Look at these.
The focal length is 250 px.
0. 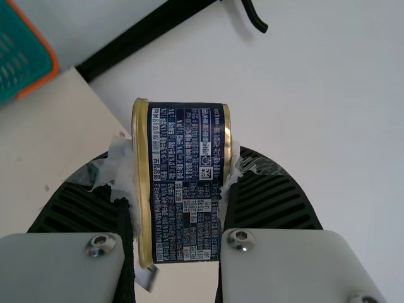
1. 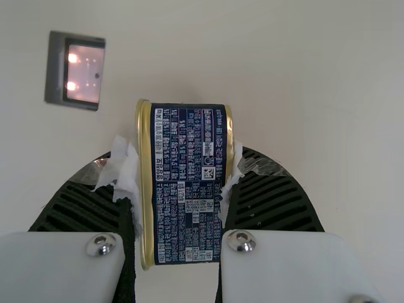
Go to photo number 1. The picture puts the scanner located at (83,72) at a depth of 217 mm.
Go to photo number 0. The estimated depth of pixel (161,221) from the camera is 115 mm.
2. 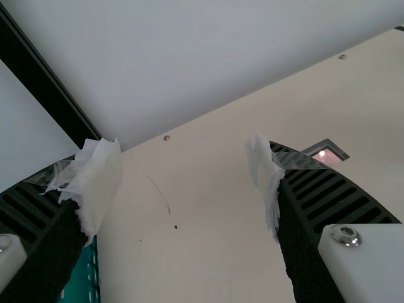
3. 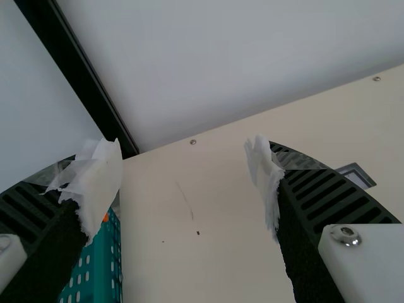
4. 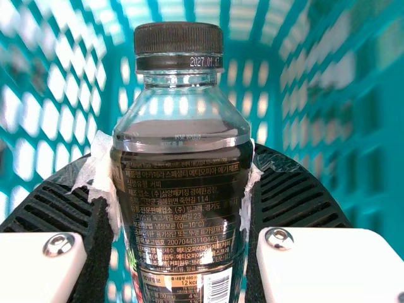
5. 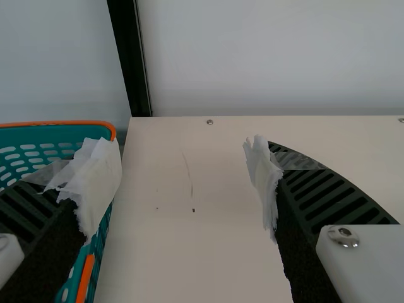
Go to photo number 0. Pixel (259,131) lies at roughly 588 mm from the camera.
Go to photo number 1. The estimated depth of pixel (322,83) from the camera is 207 mm.
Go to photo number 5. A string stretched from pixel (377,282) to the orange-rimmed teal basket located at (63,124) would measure 502 mm.
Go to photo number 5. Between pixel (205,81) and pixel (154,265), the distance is 377 mm.
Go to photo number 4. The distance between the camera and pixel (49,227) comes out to 79 mm.
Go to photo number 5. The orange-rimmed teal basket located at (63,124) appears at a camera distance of 453 mm.
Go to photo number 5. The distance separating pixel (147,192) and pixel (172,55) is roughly 275 mm.
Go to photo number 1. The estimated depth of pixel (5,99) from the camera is 225 mm.
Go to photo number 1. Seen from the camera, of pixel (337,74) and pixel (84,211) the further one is pixel (337,74).
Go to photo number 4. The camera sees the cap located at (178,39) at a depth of 91 mm.
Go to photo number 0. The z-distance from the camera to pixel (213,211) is 116 mm.
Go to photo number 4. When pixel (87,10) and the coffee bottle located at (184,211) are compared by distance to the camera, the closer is the coffee bottle located at (184,211).
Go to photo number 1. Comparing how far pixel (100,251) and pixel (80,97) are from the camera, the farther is pixel (80,97).
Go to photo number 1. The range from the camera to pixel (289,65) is 207 mm.
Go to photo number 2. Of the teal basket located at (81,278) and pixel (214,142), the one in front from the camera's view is the teal basket located at (81,278).
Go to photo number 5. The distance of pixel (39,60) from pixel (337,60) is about 620 mm.
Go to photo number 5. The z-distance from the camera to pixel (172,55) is 496 mm.
